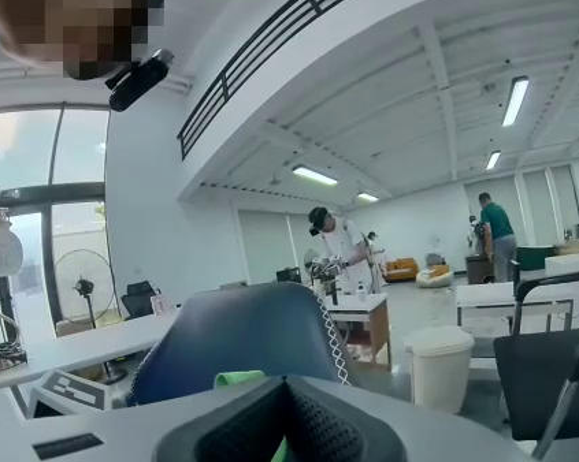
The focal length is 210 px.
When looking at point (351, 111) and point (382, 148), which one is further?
point (382, 148)

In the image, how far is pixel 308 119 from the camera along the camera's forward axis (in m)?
2.663

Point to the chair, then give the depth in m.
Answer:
(234, 330), 0.260 m

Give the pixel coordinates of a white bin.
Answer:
(442, 365)

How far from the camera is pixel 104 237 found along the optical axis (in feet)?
8.907

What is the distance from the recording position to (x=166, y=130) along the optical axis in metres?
3.636

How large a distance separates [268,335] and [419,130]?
13.052ft

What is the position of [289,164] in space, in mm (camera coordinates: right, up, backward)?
(3, 1228, -3855)

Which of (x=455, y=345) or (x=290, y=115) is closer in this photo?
(x=455, y=345)

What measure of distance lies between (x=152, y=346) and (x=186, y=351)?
169 mm

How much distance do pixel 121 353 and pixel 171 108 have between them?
4951 millimetres

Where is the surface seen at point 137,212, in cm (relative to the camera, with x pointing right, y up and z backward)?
(-246.1, 40.1, -297.8)

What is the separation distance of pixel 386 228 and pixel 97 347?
262.65 inches

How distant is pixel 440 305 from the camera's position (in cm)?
300.3

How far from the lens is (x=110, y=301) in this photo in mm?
2493

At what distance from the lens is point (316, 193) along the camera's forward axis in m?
5.646

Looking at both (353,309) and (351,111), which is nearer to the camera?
(353,309)

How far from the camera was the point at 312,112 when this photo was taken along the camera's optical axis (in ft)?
8.310

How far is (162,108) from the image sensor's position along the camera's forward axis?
143.95 inches

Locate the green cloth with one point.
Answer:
[240, 376]
